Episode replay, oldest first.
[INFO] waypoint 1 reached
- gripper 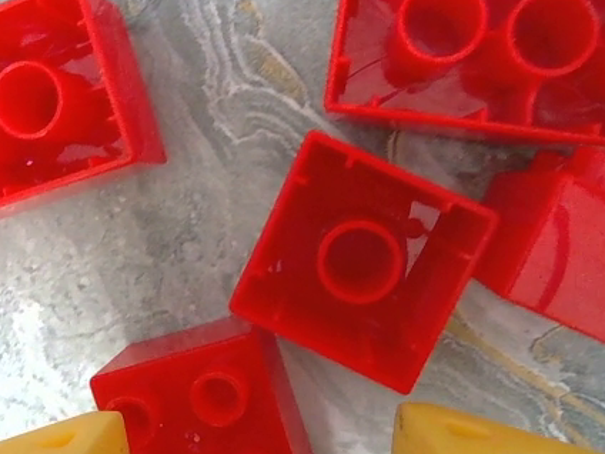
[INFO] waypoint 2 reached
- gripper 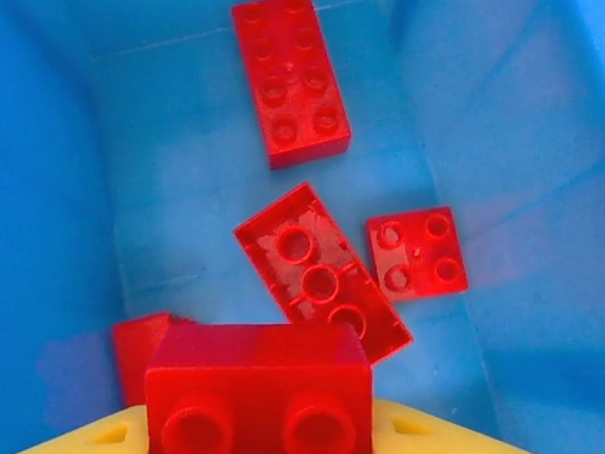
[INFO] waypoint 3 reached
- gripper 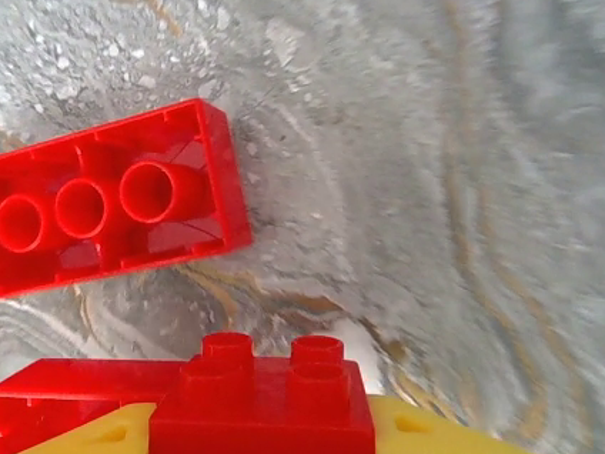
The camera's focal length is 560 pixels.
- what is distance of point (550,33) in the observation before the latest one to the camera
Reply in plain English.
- 0.132 meters.
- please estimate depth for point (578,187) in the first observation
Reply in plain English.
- That's 0.077 meters.
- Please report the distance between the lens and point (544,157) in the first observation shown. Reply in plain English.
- That's 0.090 meters.
